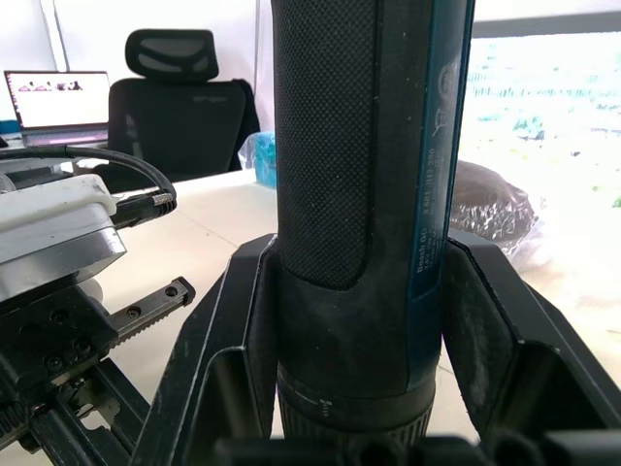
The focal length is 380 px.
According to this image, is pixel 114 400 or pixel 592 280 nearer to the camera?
pixel 114 400

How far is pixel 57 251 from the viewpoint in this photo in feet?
0.327

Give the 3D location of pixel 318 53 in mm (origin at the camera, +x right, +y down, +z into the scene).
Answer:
(1, -28, 61)

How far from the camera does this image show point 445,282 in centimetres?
7.8

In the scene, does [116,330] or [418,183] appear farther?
[116,330]

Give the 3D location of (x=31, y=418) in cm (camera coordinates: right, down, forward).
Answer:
(-9.4, 6.4, 12.7)

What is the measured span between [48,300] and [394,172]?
0.137m

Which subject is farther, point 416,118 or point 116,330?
point 116,330

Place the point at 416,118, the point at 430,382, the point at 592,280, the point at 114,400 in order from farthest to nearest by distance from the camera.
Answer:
the point at 592,280 → the point at 114,400 → the point at 430,382 → the point at 416,118

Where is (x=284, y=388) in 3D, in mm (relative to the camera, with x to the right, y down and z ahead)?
(-6, 36, 86)

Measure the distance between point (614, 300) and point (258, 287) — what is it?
38.0 centimetres

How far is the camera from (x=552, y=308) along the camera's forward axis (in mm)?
62

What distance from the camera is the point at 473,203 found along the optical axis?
42.8 cm

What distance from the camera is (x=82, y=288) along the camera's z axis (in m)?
0.154

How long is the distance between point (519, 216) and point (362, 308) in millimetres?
390

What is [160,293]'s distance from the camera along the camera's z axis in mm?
172

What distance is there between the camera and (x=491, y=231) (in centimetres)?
40.6

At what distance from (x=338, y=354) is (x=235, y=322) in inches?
0.94

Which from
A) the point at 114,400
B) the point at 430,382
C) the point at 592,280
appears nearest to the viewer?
the point at 430,382

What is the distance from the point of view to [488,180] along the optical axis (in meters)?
0.440

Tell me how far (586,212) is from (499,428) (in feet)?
1.399

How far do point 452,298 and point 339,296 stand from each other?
0.025 meters

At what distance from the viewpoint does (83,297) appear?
5.68 inches
